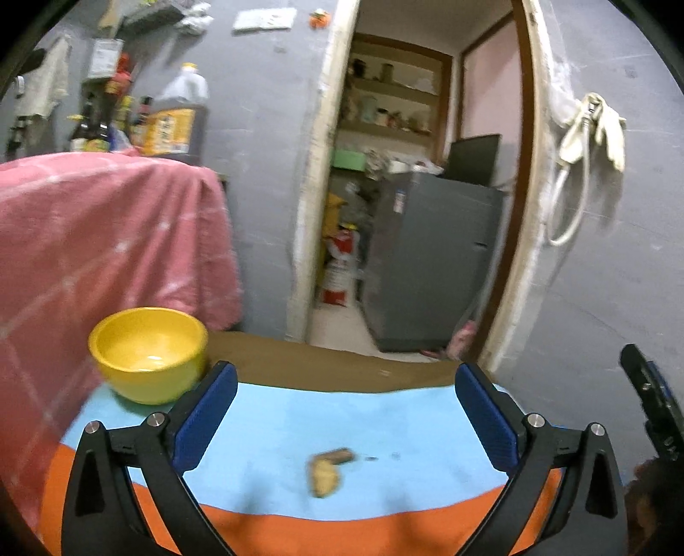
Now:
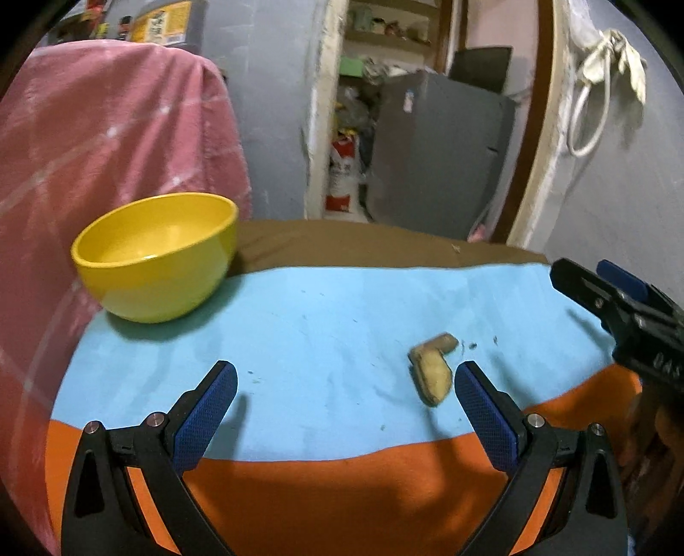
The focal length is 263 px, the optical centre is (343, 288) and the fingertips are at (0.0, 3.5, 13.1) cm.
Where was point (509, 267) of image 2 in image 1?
[431, 391]
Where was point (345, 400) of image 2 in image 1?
[254, 480]
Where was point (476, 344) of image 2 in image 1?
[374, 457]
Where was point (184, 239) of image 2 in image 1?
[168, 350]
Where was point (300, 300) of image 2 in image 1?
[243, 409]
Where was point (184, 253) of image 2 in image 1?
[165, 371]
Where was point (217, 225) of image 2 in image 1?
[191, 347]
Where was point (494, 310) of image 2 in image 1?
[403, 429]
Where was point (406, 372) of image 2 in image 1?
[303, 471]
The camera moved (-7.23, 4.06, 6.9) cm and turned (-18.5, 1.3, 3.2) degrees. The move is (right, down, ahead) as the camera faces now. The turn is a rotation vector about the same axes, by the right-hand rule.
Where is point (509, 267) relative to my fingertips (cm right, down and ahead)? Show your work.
Same point in image 1: (431, 391)
Lens distortion: too large to triangulate
Estimated depth ≈ 23.6 cm
Right of the camera ≈ 17.5 cm
Down from the camera ≈ -2.1 cm
From the fingertips = (right, down, depth) - fingertips = (17.5, -2.1, 23.6) - (0.0, 3.5, 13.1) = (17.5, -5.6, 10.5) cm
Between the fingers? no
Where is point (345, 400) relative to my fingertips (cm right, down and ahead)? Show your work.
Same point in image 1: (254, 480)
Lens distortion: too large to triangulate
Estimated depth ≈ 13.6 cm
Right of the camera ≈ 0.1 cm
Down from the camera ≈ 6.2 cm
From the fingertips = (right, down, depth) - fingertips = (0.1, 6.2, 13.6) - (0.0, 3.5, 13.1) = (0.1, 2.7, 0.5) cm
Between the fingers? no
